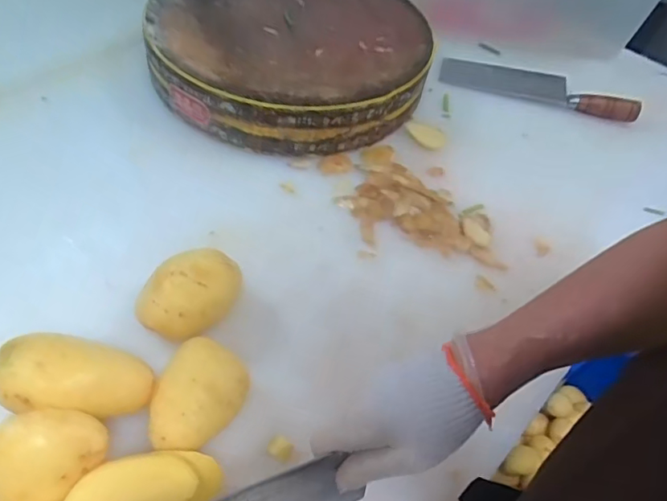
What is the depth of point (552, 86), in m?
0.883
